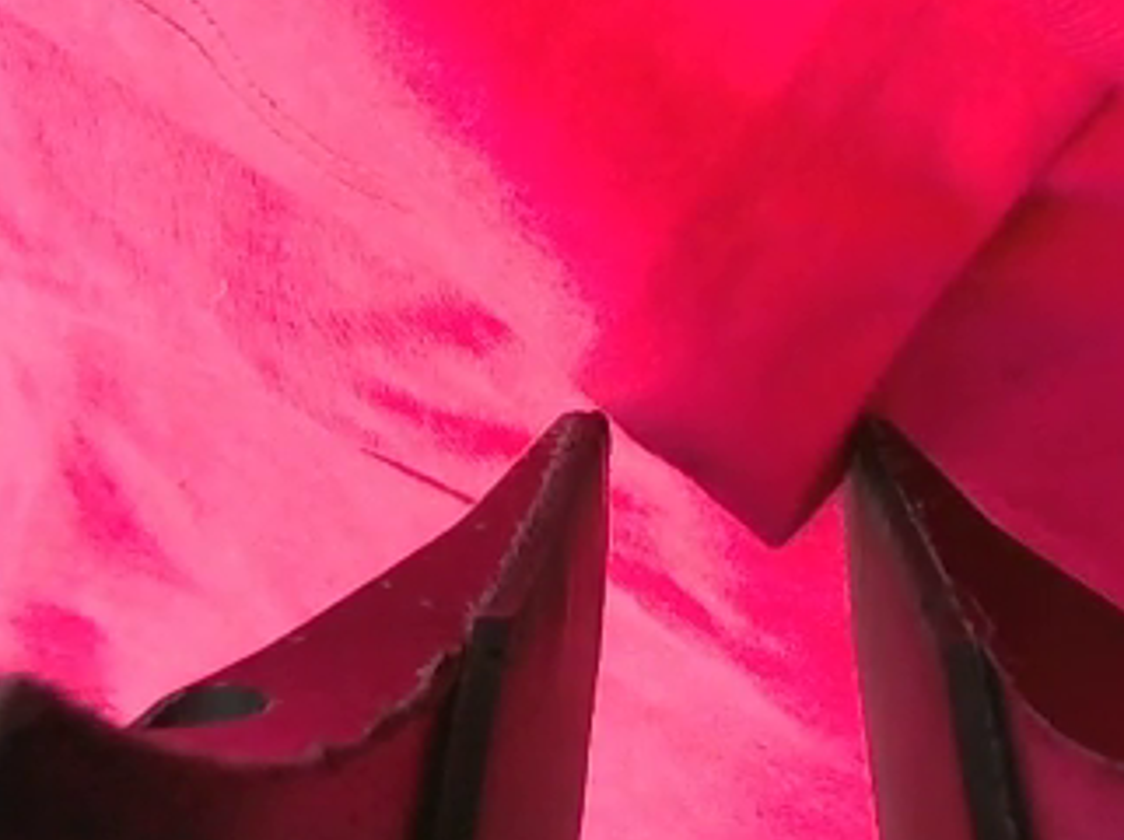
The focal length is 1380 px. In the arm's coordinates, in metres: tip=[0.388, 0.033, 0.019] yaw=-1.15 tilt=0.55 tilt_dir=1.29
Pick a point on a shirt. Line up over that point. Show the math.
Shirt: at (765, 358)
Spot straight below the gripper: (722, 445)
Gap right in the image: about 0.008 m
Gap up in the image: about 0.017 m
Image right, in the arm's axes = (cos(yaw), sin(yaw)) = (cos(-1.15), sin(-1.15)) = (0.408, -0.913)
Image up, in the arm's axes = (-sin(yaw), cos(yaw)) = (0.913, 0.408)
Move = gap right * image right + gap up * image up = 0.008 * (0.408, -0.913) + 0.017 * (0.913, 0.408) = (0.019, 0.000) m
Target = tip + move = (0.388, 0.033) + (0.019, 0.000) = (0.407, 0.033) m
Length of the move = sqrt(0.019^2 + 0.000^2) = 0.019 m
Lined up before the move (within 0.02 m)? 0.019 < 0.02, so yes
